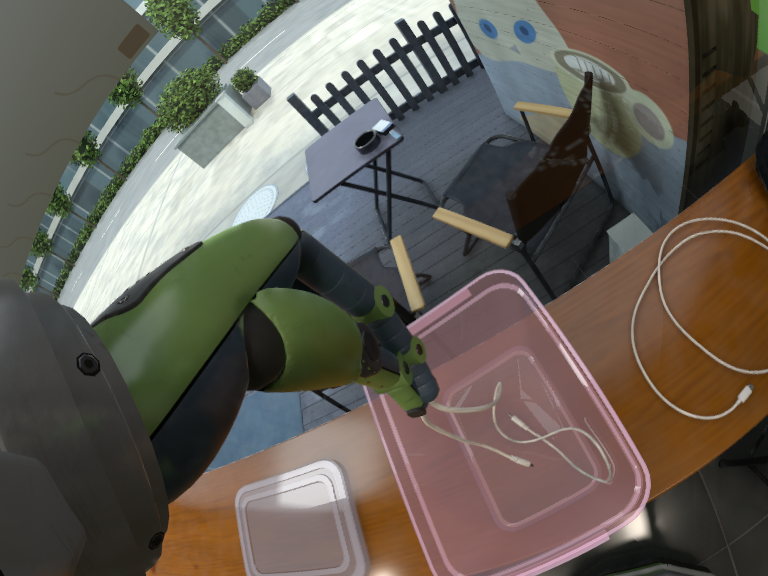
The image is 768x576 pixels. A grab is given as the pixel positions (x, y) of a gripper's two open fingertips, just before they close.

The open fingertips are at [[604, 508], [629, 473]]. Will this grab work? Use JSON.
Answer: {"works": false, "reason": "slips"}

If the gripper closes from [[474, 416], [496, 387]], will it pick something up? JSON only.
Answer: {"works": false, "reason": "misses"}

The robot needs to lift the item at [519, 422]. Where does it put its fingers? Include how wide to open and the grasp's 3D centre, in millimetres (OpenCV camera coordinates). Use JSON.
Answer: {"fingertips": [[546, 456], [563, 421]], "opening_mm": 46, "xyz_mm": [204, 180, 363]}

